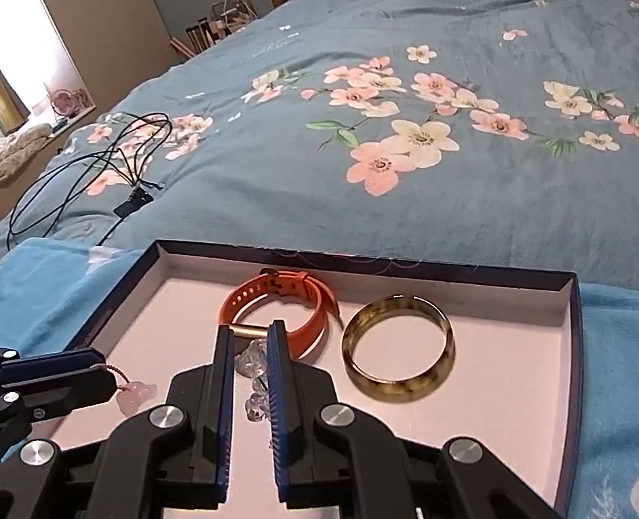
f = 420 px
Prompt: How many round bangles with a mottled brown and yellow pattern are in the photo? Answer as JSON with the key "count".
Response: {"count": 1}

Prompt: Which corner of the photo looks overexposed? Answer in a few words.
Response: The top left corner

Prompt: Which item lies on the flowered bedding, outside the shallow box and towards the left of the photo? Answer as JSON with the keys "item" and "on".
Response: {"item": "black cable", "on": "flowered bedding"}

Prompt: Of the wide bed at pixel 481,91 and point 146,163, which one is farther from the camera?
Response: point 146,163

